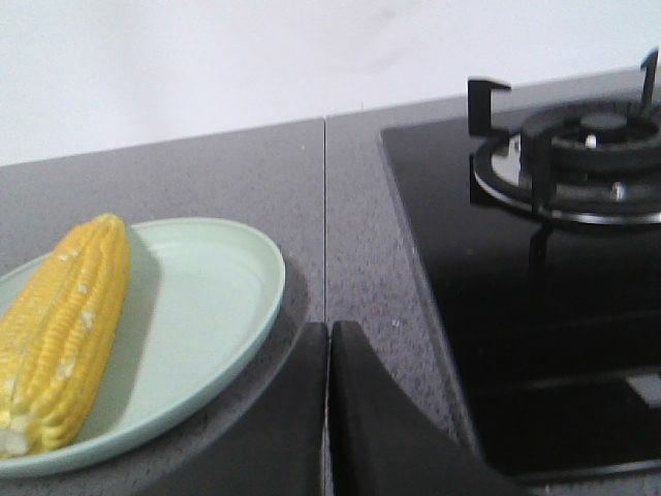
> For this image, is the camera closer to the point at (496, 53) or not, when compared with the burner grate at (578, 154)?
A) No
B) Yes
A
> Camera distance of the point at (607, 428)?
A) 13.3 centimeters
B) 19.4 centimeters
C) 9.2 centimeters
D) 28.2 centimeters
B
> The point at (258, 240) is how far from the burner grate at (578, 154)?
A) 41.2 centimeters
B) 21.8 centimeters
B
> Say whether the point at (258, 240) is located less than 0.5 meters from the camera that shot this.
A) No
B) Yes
B
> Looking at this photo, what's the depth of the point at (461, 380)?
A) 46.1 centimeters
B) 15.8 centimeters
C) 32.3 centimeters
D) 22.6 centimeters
D
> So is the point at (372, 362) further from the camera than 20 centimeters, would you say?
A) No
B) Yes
A
